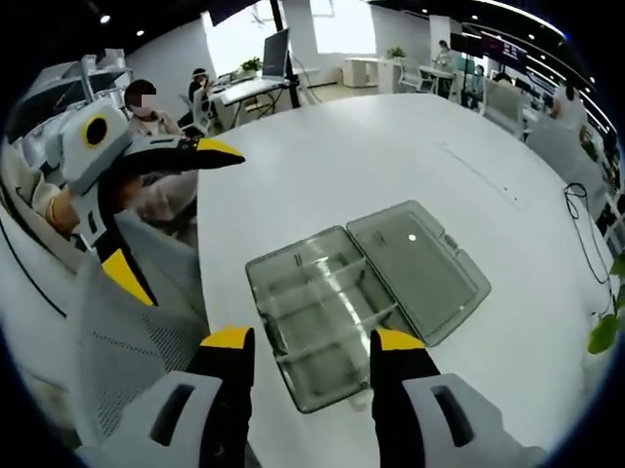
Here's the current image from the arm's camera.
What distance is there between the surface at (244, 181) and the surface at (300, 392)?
37.1cm
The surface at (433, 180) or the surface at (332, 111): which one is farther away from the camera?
the surface at (332, 111)
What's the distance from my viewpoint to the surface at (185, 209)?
86.2cm
